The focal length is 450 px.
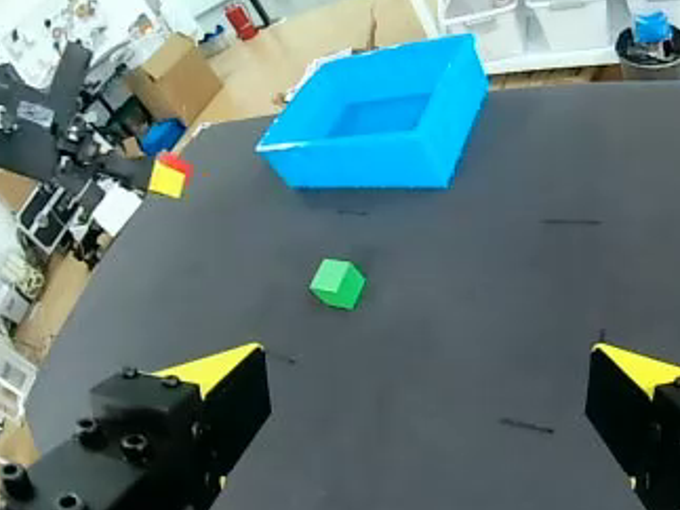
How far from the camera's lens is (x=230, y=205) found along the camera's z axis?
0.602m

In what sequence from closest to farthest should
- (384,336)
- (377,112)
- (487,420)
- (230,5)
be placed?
(487,420), (384,336), (377,112), (230,5)

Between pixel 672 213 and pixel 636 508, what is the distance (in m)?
0.210

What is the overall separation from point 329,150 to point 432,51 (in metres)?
0.166

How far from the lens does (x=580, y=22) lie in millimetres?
1158

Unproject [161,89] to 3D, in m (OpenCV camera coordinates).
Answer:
(-1.451, -1.200, 3.108)

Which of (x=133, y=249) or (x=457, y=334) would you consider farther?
(x=133, y=249)

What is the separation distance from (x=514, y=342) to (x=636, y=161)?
0.183 m

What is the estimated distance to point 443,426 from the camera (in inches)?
10.85

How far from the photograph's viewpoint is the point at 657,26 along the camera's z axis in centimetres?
93.6

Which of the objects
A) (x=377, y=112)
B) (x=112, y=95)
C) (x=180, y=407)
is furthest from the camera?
(x=112, y=95)

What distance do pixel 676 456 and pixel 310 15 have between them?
402.0cm

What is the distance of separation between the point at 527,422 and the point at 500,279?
0.113 meters

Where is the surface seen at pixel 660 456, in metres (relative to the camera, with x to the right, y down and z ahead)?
(0.056, 0.041, 0.062)

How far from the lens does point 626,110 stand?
33.2 centimetres

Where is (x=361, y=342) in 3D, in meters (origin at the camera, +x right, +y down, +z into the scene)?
(0.015, 0.070, 0.355)

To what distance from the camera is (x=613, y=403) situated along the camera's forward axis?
84mm

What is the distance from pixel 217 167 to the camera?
704 millimetres

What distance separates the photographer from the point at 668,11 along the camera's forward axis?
0.944m

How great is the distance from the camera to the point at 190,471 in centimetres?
7.7

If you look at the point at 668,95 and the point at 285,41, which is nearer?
the point at 668,95

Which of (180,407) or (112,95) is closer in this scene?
(180,407)

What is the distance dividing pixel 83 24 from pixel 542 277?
5.036 metres
